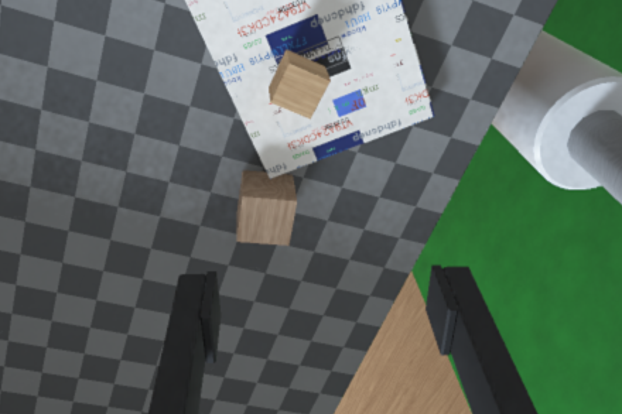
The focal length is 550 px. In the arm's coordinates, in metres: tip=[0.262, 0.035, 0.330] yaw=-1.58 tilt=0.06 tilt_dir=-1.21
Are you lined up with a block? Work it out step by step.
Block: pixel (298, 85)
Where the gripper would land: (274, 40)
Offset right in the picture ≈ 0.013 m
Offset up in the picture ≈ -0.020 m
Picture right, in the arm's axes = (cos(yaw), sin(yaw)) = (cos(-1.58), sin(-1.58)) = (-0.009, -1.000)
Picture up, in the arm's axes = (-sin(yaw), cos(yaw)) = (1.000, -0.009)
Move = offset right × picture right + offset up × picture up = 0.013 × (-0.009, -1.000) + (-0.020) × (1.000, -0.009) = (-0.020, -0.013) m
Goal = tip + move = (0.262, 0.035) + (-0.020, -0.013) = (0.242, 0.022) m
Distance to move = √((-0.020)² + (-0.013)²) = 0.024 m
Lined up (within 0.02 m)? 0.024 ≥ 0.02, so no
